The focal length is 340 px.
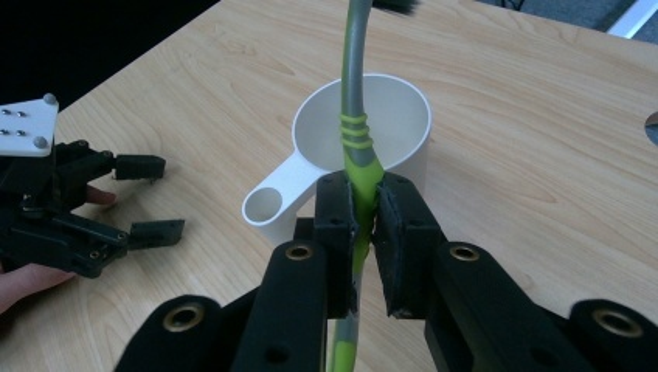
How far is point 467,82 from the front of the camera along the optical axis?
0.312 metres

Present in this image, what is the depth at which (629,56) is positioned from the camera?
11.37 inches

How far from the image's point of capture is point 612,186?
231 millimetres

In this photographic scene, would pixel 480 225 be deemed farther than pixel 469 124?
No

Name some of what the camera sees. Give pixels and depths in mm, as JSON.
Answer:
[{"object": "toothbrush", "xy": [353, 117], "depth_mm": 94}, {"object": "mug", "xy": [407, 129], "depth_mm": 219}]

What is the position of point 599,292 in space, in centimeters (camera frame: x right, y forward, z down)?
(16.2, 19.9, 6.4)

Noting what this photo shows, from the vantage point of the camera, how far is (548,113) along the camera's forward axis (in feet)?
0.902

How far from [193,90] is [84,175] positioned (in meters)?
0.167

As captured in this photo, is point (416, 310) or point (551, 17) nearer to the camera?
point (416, 310)

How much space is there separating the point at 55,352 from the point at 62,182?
0.426 feet

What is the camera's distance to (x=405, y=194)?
3.60 inches

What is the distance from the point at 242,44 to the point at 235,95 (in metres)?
0.095

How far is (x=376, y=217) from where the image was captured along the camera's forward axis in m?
0.106

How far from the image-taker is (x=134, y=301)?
10.38 inches

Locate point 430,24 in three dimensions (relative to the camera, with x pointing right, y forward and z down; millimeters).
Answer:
(112, 369, -178)

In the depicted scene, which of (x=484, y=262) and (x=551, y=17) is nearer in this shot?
(x=484, y=262)

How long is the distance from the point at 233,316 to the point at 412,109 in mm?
169

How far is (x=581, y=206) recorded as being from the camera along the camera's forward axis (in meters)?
0.229
